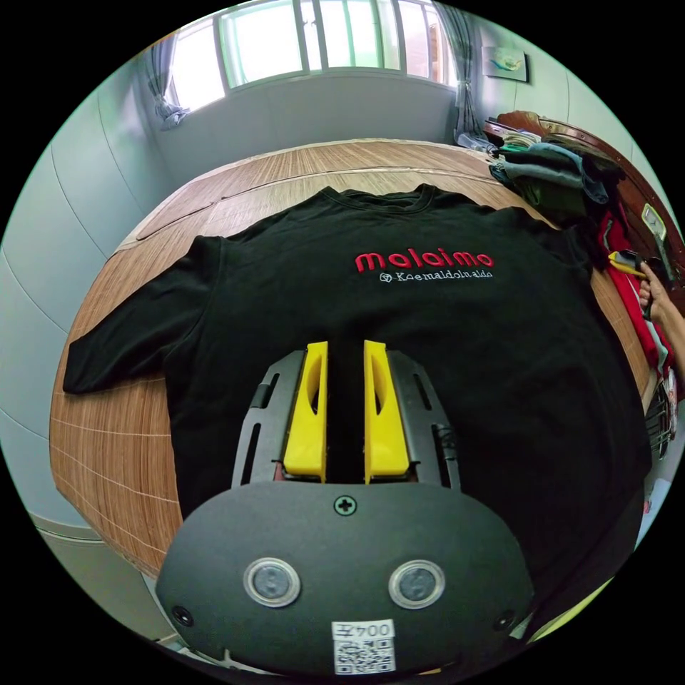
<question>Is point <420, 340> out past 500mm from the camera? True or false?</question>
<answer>false</answer>
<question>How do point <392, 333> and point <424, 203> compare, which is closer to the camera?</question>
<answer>point <392, 333></answer>
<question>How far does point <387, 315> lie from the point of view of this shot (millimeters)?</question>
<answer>roughly 239mm</answer>
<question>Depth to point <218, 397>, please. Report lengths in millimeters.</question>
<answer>roughly 204mm</answer>
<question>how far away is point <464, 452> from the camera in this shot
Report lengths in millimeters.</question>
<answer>roughly 160mm</answer>
